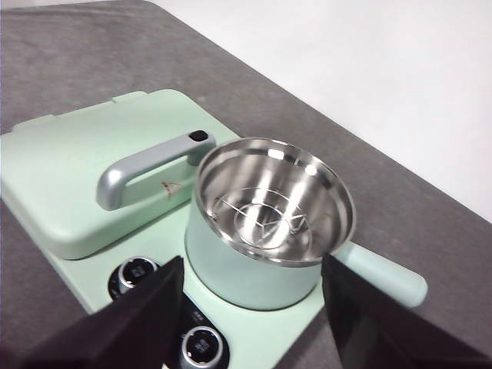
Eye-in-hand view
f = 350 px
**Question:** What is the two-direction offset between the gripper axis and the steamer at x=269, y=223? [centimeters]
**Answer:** right by 1.8 cm / down by 10.5 cm

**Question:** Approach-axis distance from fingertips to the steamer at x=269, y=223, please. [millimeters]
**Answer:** 231 mm

